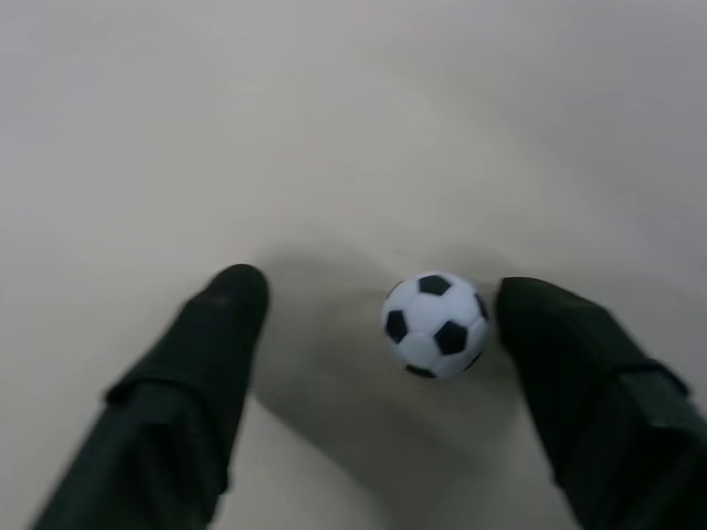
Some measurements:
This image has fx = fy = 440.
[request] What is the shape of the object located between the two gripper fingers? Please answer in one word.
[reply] Spherical
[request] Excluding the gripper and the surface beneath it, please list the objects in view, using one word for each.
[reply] Ball
[request] To grasp the tiny black-and-white soccer ball at (x=435, y=325), what opening width is needed (m)?
[reply] 0.019 m
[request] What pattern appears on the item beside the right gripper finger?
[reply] Black pentagons on white
